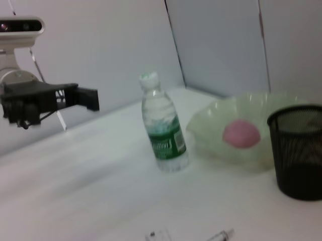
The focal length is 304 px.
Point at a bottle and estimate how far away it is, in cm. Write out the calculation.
Location: (163, 130)
Endpoints: (146, 74), (177, 171)
Apparent span = √((177 - 146)² + (171 - 74)²) = 102 px
True span ≈ 17.8 cm
Distance = focal length · true span / apparent span = 304 · 17.8 / 102 = 53.1 cm
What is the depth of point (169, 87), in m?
0.99
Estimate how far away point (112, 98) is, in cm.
92.1
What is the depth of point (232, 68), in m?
0.73
